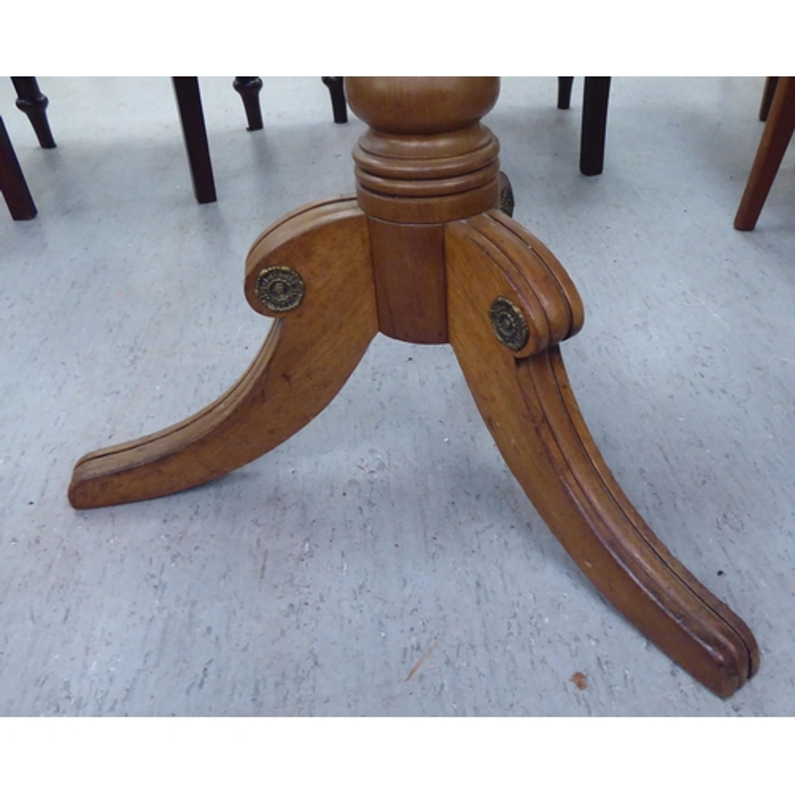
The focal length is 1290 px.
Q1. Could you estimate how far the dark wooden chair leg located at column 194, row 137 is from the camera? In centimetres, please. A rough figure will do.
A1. 188 cm

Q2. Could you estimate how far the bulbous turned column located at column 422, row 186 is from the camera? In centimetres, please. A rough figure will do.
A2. 102 cm

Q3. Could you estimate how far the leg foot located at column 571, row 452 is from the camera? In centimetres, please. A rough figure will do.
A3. 106 cm

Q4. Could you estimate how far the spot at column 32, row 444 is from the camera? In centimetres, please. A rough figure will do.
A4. 136 cm

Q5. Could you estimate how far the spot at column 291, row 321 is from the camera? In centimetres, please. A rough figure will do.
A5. 112 cm

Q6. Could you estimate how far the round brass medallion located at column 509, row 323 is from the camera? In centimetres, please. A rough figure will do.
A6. 101 cm

